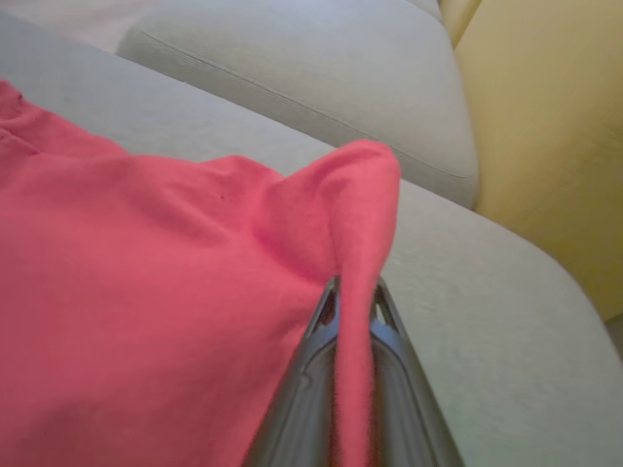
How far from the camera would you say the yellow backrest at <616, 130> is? Approx. 32.0 centimeters.
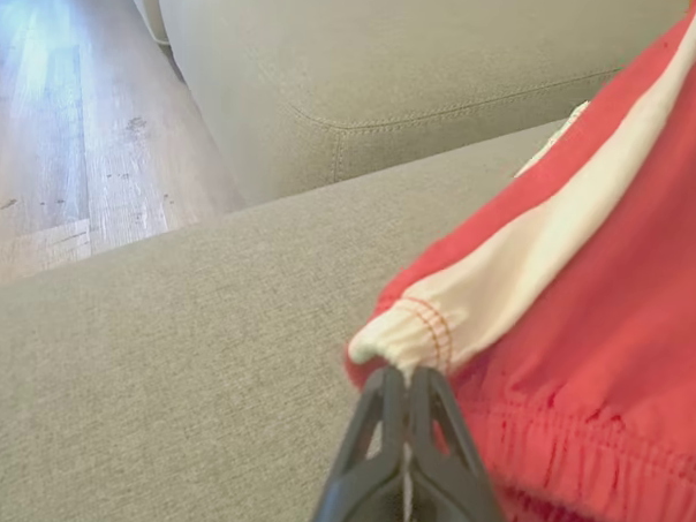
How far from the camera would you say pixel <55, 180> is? Approx. 124.8 centimeters.
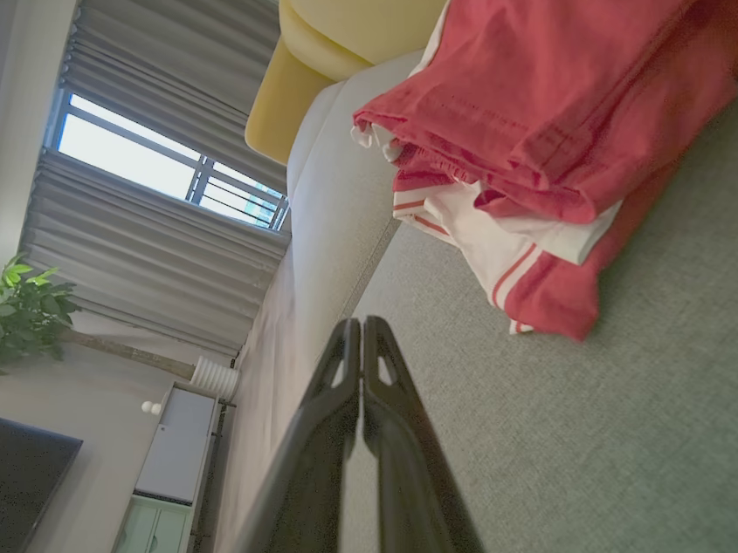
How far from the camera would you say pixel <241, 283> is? Approx. 389.8 centimeters.
